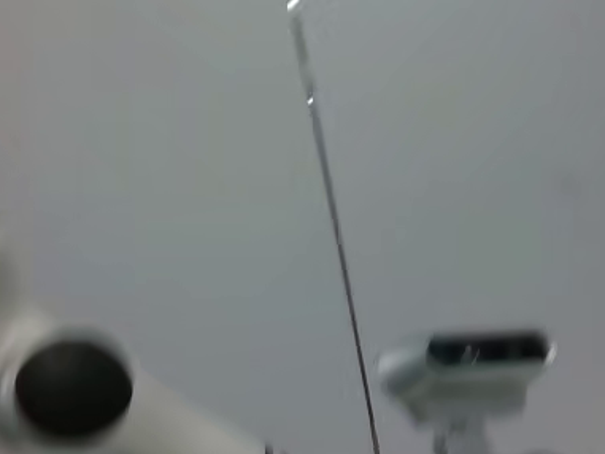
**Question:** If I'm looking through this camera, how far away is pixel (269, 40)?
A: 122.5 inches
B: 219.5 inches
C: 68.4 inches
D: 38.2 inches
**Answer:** D: 38.2 inches

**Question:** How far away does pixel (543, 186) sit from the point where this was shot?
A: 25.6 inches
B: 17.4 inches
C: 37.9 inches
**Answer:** C: 37.9 inches

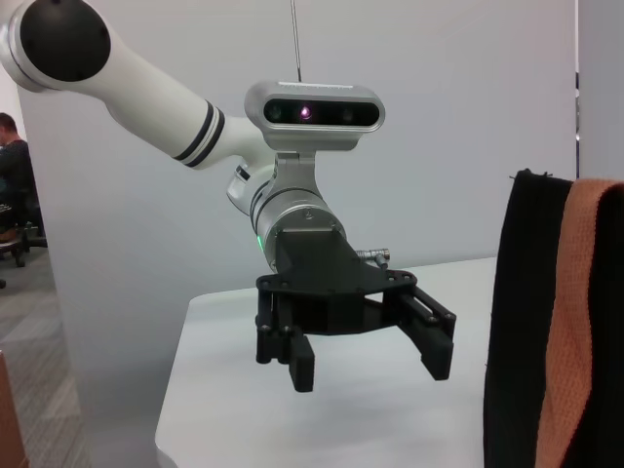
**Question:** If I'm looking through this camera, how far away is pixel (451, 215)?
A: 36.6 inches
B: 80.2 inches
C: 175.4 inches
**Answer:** A: 36.6 inches

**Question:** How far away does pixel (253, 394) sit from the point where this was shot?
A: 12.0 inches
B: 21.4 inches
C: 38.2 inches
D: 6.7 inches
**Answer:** B: 21.4 inches

